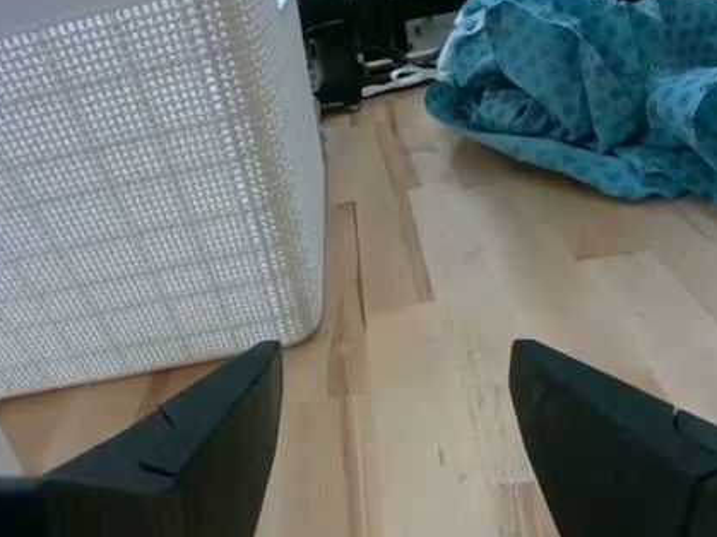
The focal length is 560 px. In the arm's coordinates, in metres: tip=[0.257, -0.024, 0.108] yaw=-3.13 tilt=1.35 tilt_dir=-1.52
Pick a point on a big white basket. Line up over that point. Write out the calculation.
Big white basket: pixel (55, 175)
Spot straight below the gripper: below the image
Error right in the image ≈ -0.146 m
Error up in the image ≈ 0.151 m
Image right, in the arm's axes = (cos(yaw), sin(yaw)) = (cos(-3.13), sin(-3.13)) = (-1.000, -0.012)
Image up, in the arm's axes = (-sin(yaw), cos(yaw)) = (0.012, -1.000)
Move = error right · image right + error up · image up = -0.146 · (-1.000, -0.012) + 0.151 · (0.012, -1.000) = (0.148, -0.149) m
Target = tip + move = (0.257, -0.024) + (0.148, -0.149) = (0.405, -0.173) m
Length of the move = √(0.148² + (-0.149)²) = 0.210 m
Already lined up (within 0.02 m)? 0.210 ≥ 0.02, so no
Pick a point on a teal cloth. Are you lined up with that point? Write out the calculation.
Teal cloth: pixel (601, 70)
Spot straight below the gripper: below the image
Error right in the image ≈ 0.155 m
Error up in the image ≈ 0.303 m
Image right, in the arm's axes = (cos(yaw), sin(yaw)) = (cos(-3.13), sin(-3.13)) = (-1.000, -0.012)
Image up, in the arm's axes = (-sin(yaw), cos(yaw)) = (0.012, -1.000)
Move = error right · image right + error up · image up = 0.155 · (-1.000, -0.012) + 0.303 · (0.012, -1.000) = (-0.151, -0.305) m
Target = tip + move = (0.257, -0.024) + (-0.151, -0.305) = (0.106, -0.329) m
Length of the move = √((-0.151)² + (-0.305)²) = 0.340 m
Lined up (within 0.02 m)? 0.340 ≥ 0.02, so no
